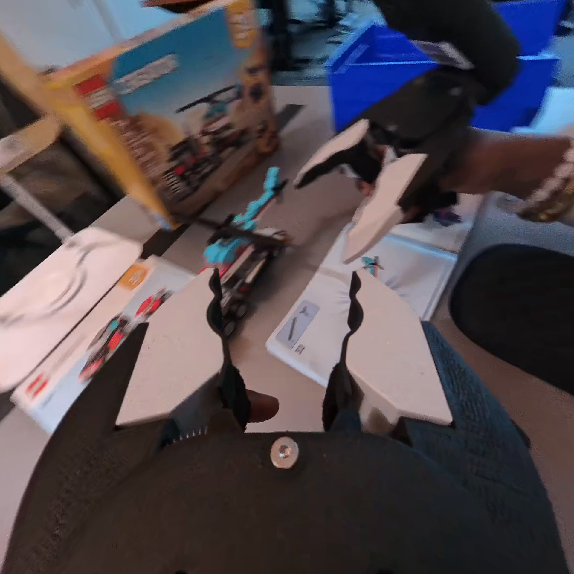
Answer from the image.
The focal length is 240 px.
(1) What is the true 3D distance from the spot at pixel (278, 326) to the spot at pixel (196, 202)? Use millimetres. Number only.
Solution: 256
(2) Is the spot at pixel (289, 62) or the spot at pixel (522, 231) the nearer one?
Solution: spot at pixel (522, 231)
(3) Measure the straight-line distance from the spot at pixel (337, 257) to the spot at pixel (148, 392). Use millimetres. Number only.
Solution: 258
(4) Depth to the spot at pixel (337, 257), please. Use millimetres. Number only.
Solution: 294
(5) What's the spatial distance between the spot at pixel (522, 231) and the spot at pixel (289, 62)? Use millimetres. Number only.
Solution: 3312
